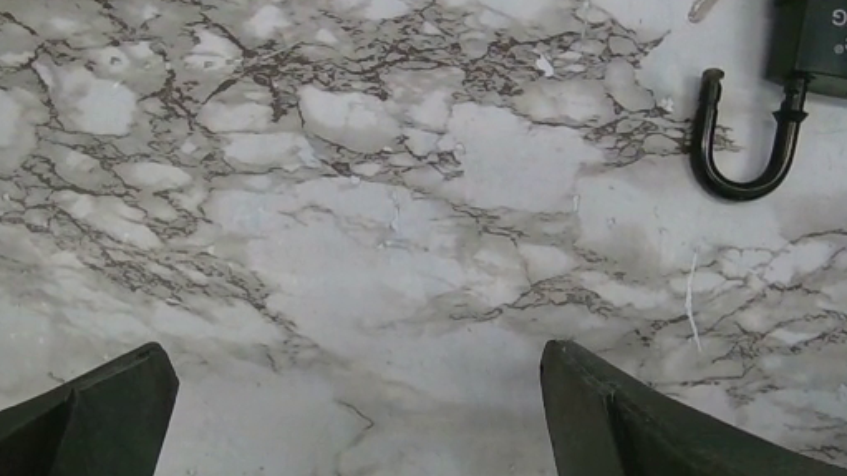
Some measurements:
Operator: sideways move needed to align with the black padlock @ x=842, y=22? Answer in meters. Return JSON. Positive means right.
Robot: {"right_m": 0.187}
